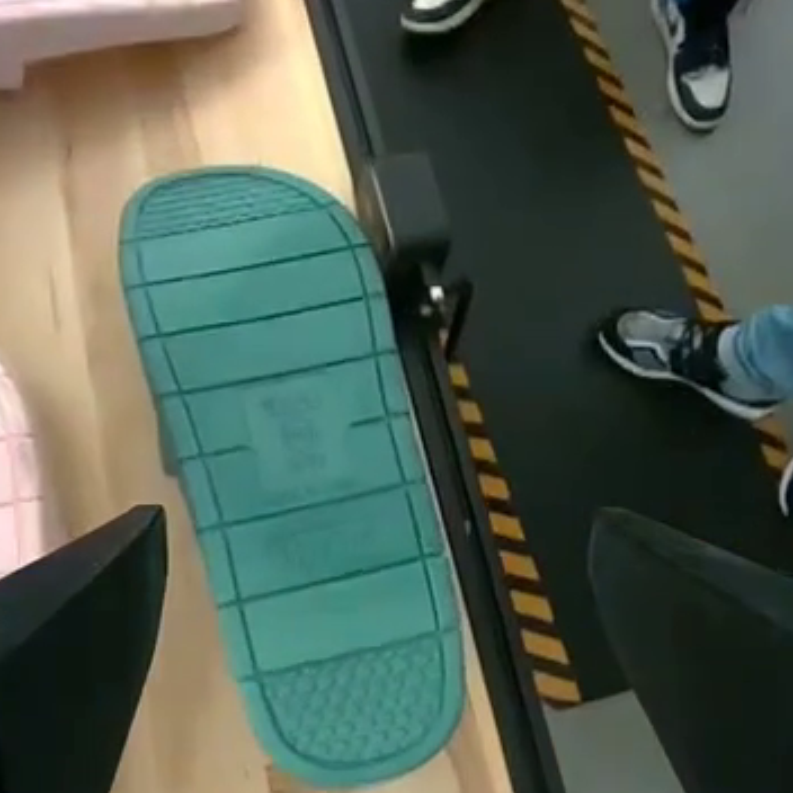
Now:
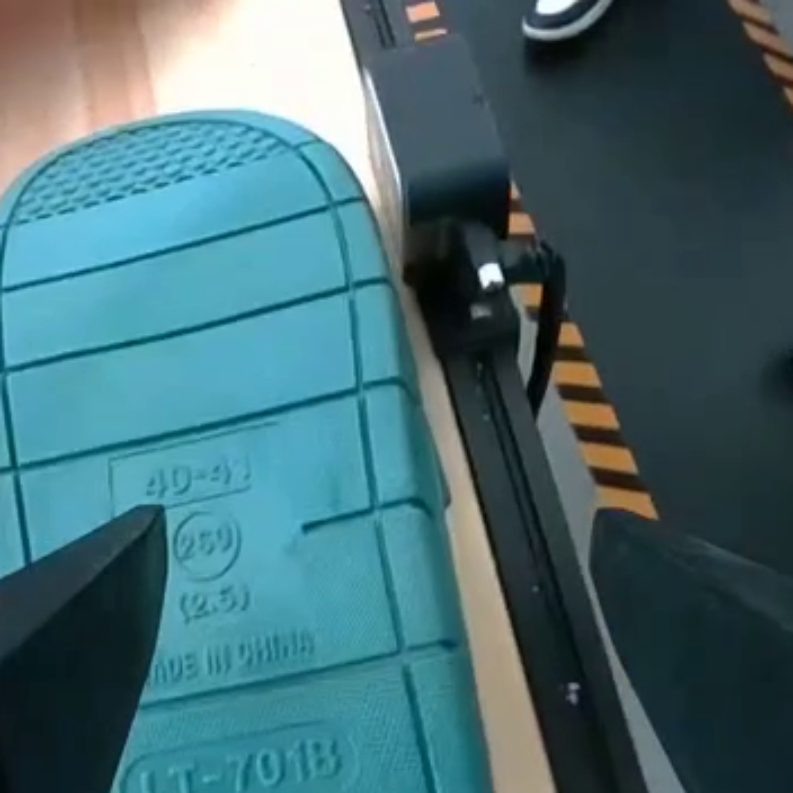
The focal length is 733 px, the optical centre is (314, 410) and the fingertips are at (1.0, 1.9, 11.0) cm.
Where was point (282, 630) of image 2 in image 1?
[342, 475]
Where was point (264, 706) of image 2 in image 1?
[335, 511]
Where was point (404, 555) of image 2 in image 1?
[403, 439]
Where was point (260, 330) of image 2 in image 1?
[315, 318]
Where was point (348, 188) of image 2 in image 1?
[359, 236]
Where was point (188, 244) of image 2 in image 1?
[263, 263]
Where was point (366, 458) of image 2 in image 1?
[380, 391]
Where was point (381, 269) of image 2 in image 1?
[381, 286]
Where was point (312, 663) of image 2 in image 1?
[357, 490]
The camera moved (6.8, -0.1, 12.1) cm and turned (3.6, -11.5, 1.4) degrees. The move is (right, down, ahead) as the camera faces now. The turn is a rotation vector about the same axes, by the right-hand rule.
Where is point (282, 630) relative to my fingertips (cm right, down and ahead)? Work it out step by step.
Same point in image 1: (342, 475)
Lens distortion: small
Corrected for the turn = (342, 475) rotated by (-3.6, 11.5, -1.4) degrees = (496, 522)
Disparity in x = 496 - 282 = 214 px
Pixels from centre = 496 - 314 = 182 px
Depth = (focal length × move right - pixels from centre × move ahead) / disparity = (733 × 6.8 - 182 × 12.1) / 214 = (4984.4 - 2202.2) / 214 = 2782.2 / 214 = 13.0 cm
Right of the camera = (x - centre x) × depth / focal length = (282 - 314) × 13.0 / 733 = -0.6 cm
Down from the camera = (y - centre y) × depth / focal length = (630 - 410) × 13.0 / 733 = 3.9 cm
From the fingertips = (right, down, depth) - fingertips = (-0.6, 3.9, 13.0) - (1.0, 1.9, 11.0) = (-1.6, 2.0, 2.0) cm
Is that point where the fingertips would close? no
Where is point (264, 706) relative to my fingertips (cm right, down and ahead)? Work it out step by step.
Same point in image 1: (335, 511)
Lens distortion: small
Corrected for the turn = (335, 511) rotated by (-3.6, 11.5, -1.4) degrees = (489, 560)
Disparity in x = 489 - 264 = 225 px
Pixels from centre = 489 - 314 = 175 px
Depth = (focal length × move right - pixels from centre × move ahead) / disparity = (733 × 6.8 - 175 × 12.1) / 225 = (4984.4 - 2117.5) / 225 = 2866.9 / 225 = 12.7 cm
Right of the camera = (x - centre x) × depth / focal length = (264 - 314) × 12.7 / 733 = -0.9 cm
Down from the camera = (y - centre y) × depth / focal length = (706 - 410) × 12.7 / 733 = 5.1 cm
From the fingertips = (right, down, depth) - fingertips = (-0.9, 5.1, 12.7) - (1.0, 1.9, 11.0) = (-1.9, 3.2, 1.7) cm
Is that point where the fingertips would close? no
